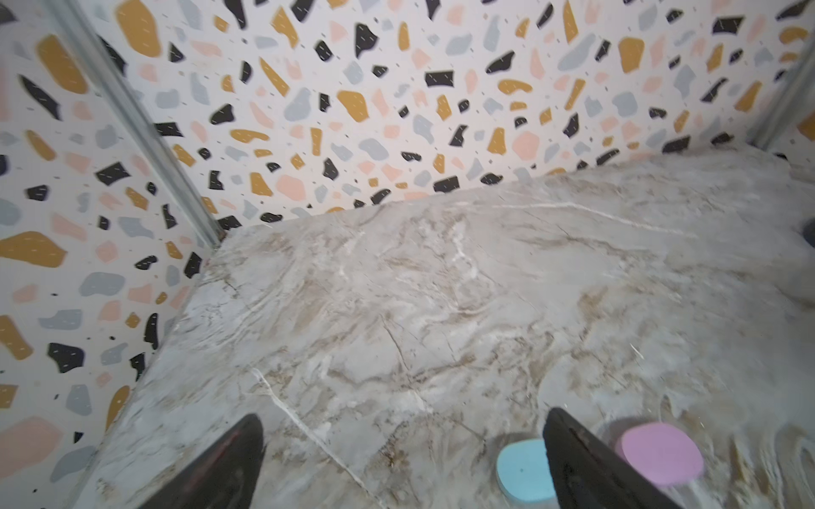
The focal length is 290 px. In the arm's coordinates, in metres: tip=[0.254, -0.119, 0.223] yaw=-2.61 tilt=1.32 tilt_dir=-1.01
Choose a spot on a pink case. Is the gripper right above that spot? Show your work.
Pink case: pixel (661, 454)
Spot straight below the gripper: below the image
Error right in the image ≈ 0.205 m
Error up in the image ≈ 0.044 m
Image right, in the arm's axes = (cos(yaw), sin(yaw)) = (cos(-2.61), sin(-2.61)) = (-0.862, -0.507)
Image up, in the arm's axes = (-sin(yaw), cos(yaw)) = (0.507, -0.862)
Move = error right × image right + error up × image up = 0.205 × (-0.862, -0.507) + 0.044 × (0.507, -0.862) = (-0.154, -0.142) m
Goal = tip + move = (0.254, -0.119) + (-0.154, -0.142) = (0.100, -0.261) m
Length of the move = √((-0.154)² + (-0.142)²) = 0.209 m
Lined up (within 0.02 m)? 0.209 ≥ 0.02, so no
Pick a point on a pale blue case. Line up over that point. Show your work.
Pale blue case: pixel (524, 471)
Spot straight below the gripper: below the image
Error right in the image ≈ 0.086 m
Error up in the image ≈ 0.036 m
Image right, in the arm's axes = (cos(yaw), sin(yaw)) = (cos(-2.61), sin(-2.61)) = (-0.862, -0.507)
Image up, in the arm's axes = (-sin(yaw), cos(yaw)) = (0.507, -0.862)
Move = error right × image right + error up × image up = 0.086 × (-0.862, -0.507) + 0.036 × (0.507, -0.862) = (-0.056, -0.075) m
Goal = tip + move = (0.254, -0.119) + (-0.056, -0.075) = (0.198, -0.194) m
Length of the move = √((-0.056)² + (-0.075)²) = 0.094 m
Already lined up (within 0.02 m)? 0.094 ≥ 0.02, so no
